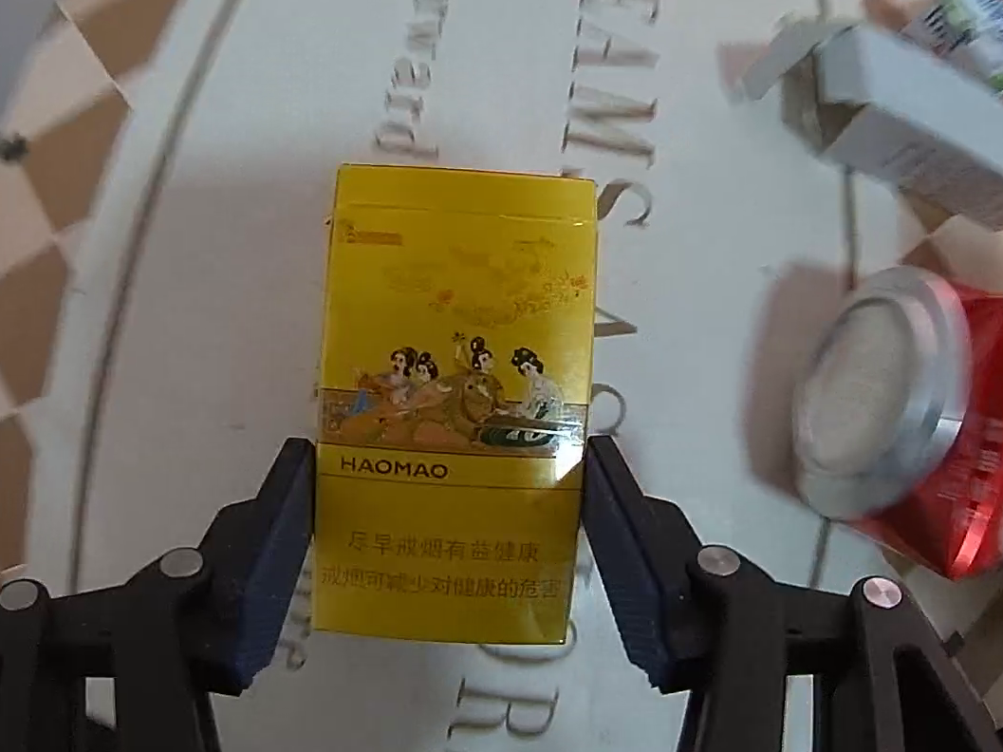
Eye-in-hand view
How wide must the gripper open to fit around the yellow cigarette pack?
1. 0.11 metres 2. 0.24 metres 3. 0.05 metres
3. 0.05 metres
